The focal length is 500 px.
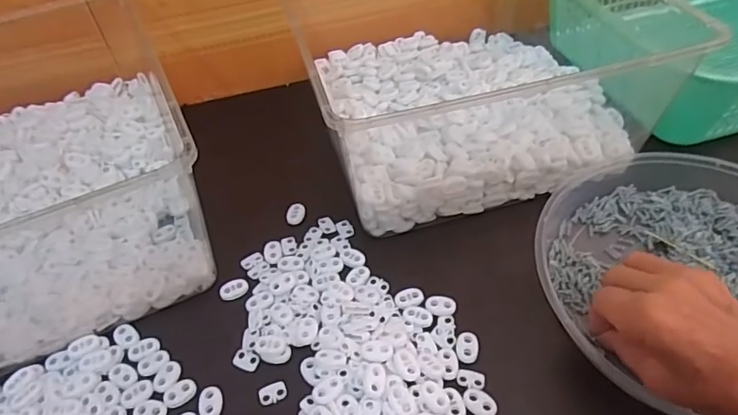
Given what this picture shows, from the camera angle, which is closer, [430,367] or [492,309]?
[430,367]

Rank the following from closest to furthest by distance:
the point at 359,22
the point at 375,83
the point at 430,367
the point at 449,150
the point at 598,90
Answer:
1. the point at 430,367
2. the point at 449,150
3. the point at 598,90
4. the point at 375,83
5. the point at 359,22

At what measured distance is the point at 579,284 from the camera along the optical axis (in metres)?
0.388

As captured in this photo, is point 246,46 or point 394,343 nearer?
point 394,343

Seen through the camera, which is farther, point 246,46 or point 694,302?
point 246,46

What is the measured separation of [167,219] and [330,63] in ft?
0.823

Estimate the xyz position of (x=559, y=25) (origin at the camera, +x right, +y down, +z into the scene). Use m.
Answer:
(0.220, -0.211, 0.586)

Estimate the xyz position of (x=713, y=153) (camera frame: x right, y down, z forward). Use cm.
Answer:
(33.3, -5.3, 49.1)

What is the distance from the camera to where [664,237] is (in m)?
0.409

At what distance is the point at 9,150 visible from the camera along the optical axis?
0.447m

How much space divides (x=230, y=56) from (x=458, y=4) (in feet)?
0.954

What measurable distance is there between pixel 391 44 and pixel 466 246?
282 mm

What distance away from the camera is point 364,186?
404 mm

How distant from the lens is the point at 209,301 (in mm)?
403

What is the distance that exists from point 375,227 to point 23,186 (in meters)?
0.307

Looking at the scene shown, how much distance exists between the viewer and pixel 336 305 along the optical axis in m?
0.384

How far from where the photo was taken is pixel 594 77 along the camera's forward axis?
1.586 ft

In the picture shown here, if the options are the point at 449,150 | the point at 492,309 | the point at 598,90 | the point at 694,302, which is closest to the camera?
the point at 694,302

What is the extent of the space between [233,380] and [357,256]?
5.35 inches

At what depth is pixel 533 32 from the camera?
63.5 centimetres

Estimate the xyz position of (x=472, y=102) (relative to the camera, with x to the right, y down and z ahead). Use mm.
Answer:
(96, -98, 472)

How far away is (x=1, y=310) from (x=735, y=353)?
492 millimetres

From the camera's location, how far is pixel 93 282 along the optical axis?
39.3 cm
